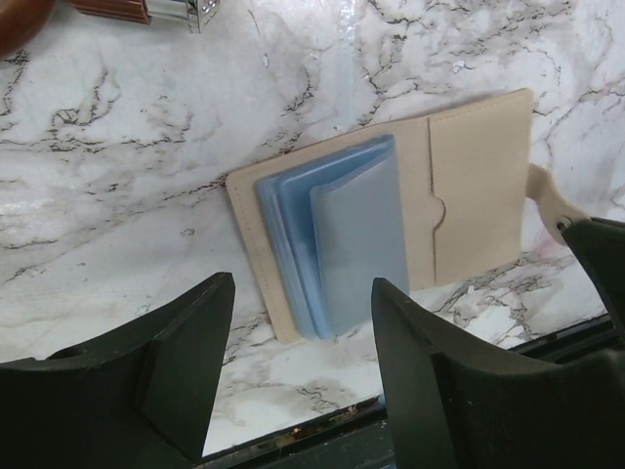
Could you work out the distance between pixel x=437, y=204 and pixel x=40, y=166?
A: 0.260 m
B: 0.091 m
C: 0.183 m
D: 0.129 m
C
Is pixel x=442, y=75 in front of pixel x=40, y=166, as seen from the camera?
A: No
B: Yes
A
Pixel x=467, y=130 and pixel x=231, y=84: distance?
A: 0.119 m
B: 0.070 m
A
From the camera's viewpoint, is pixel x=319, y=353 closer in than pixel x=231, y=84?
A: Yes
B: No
B
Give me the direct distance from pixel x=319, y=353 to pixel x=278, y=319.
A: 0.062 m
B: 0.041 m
B
